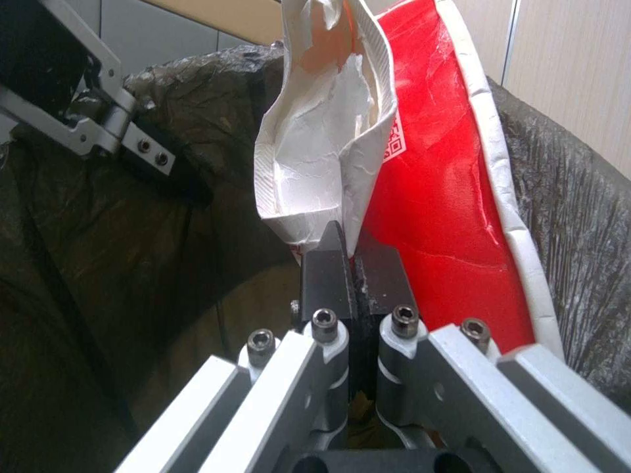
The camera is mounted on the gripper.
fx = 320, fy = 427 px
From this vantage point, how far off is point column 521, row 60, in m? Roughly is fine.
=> about 0.95 meters
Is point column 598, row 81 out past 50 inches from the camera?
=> no
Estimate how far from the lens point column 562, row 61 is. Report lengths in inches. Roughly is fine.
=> about 34 inches
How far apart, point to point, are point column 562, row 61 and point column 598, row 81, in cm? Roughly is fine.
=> about 10 centimeters
